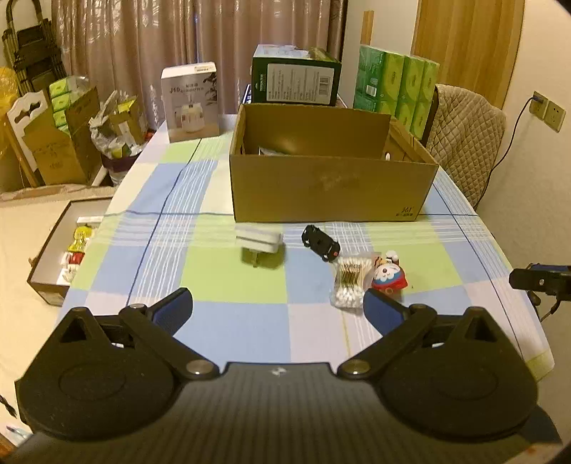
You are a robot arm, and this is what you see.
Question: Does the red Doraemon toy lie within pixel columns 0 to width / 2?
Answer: no

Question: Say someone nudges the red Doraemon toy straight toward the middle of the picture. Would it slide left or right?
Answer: left

